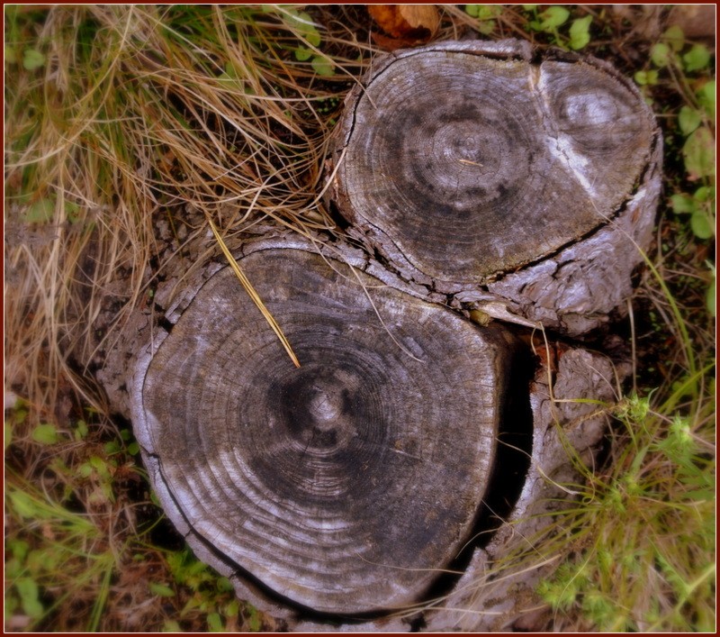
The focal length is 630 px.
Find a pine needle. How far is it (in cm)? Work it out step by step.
Location: (254, 293)
Opposite edges: (205, 215), (299, 365)
Span in pixels = sqrt((299 - 205)^2 + (365 - 215)^2) = 177 px
Actual span ≈ 11.2 cm
Depth = focal length * actual span / span in pixels = 630 * 11.2 / 177 = 39.9 cm
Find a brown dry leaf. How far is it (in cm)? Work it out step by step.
Location: (406, 21)
Opposite edges: (371, 16), (439, 25)
Span in pixels = sqrt((439 - 371)^2 + (25 - 16)^2) = 69 px
Actual span ≈ 5.5 cm
Depth = focal length * actual span / span in pixels = 630 * 5.5 / 69 = 50.2 cm
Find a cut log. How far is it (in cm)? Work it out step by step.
Location: (319, 430)
Opposite edges: (144, 351), (479, 503)
Span in pixels = sqrt((479 - 144)^2 + (503 - 351)^2) = 368 px
Actual span ≈ 23.4 cm
Depth = focal length * actual span / span in pixels = 630 * 23.4 / 368 = 40.1 cm
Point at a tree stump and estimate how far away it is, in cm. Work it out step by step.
Location: (395, 348)
Opposite edges: (233, 582), (602, 64)
Span in pixels = sqrt((602 - 233)^2 + (582 - 64)^2) = 636 px
Actual span ≈ 40.8 cm
Depth = focal length * actual span / span in pixels = 630 * 40.8 / 636 = 40.4 cm
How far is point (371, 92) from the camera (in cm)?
41.4
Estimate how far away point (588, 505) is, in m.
0.45
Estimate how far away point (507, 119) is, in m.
0.41
